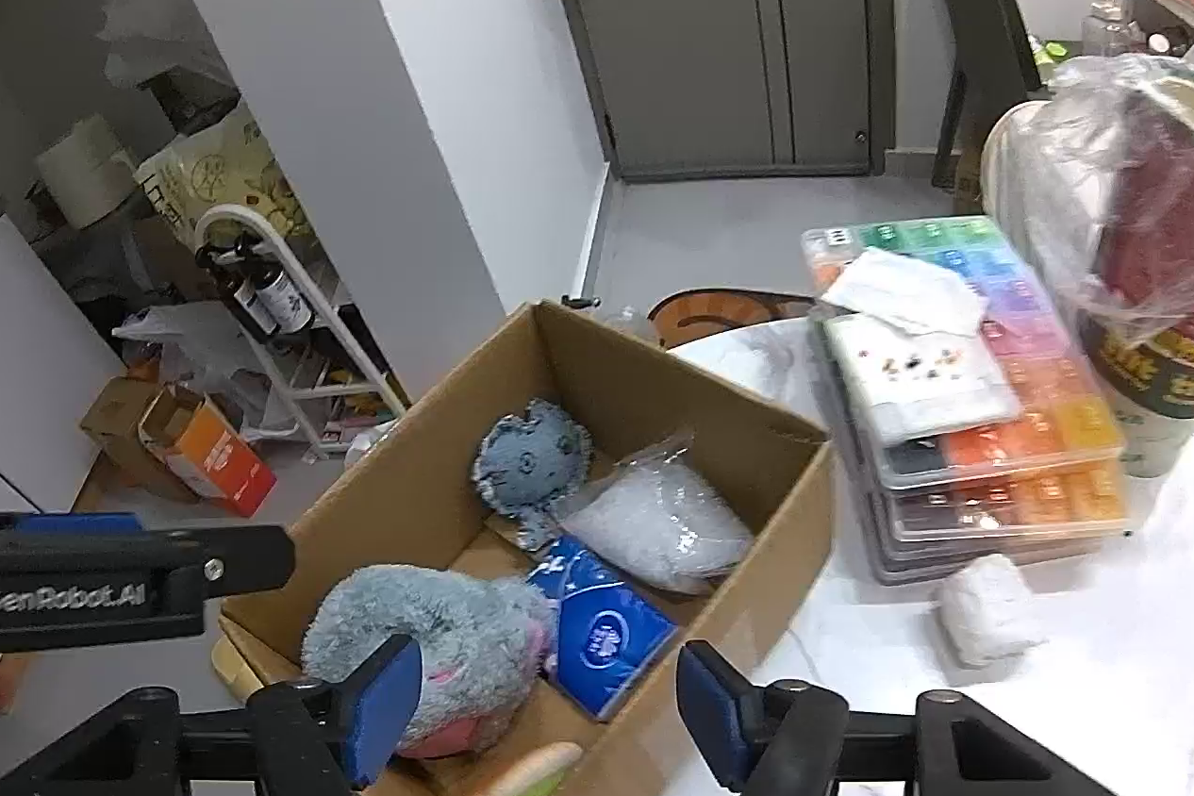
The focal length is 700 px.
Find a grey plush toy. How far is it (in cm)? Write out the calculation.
Location: (434, 624)
Edges: (415, 759), (434, 570)
Apparent span = √((434 - 415)² + (759 - 570)²) = 190 px
Real span ≈ 7.5 cm
Depth = focal length × real span / apparent span = 700 × 7.5 / 190 = 27.6 cm
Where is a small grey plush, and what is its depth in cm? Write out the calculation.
Location: (528, 464)
Edges: (501, 517), (564, 409)
Apparent span = √((564 - 501)² + (517 - 409)²) = 125 px
Real span ≈ 6.3 cm
Depth = focal length × real span / apparent span = 700 × 6.3 / 125 = 35.3 cm
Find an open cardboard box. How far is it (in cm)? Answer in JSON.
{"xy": [726, 407], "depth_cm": 27.4}
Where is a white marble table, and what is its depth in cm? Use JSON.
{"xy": [1094, 709], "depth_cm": 23.5}
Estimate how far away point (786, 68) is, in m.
1.457
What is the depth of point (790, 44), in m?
1.400
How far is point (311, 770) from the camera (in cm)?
7.2
